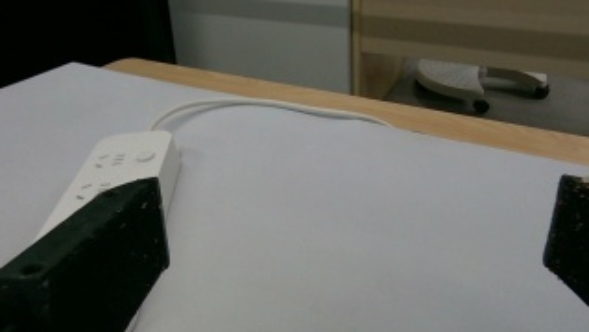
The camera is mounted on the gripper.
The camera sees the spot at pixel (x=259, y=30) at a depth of 1.67 m.
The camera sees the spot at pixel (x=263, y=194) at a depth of 0.34 m.
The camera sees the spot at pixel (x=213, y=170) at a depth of 0.37 m.
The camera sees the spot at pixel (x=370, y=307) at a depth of 0.23 m.
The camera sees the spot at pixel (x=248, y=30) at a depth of 1.70 m.
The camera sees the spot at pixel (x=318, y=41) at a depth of 1.57 m.
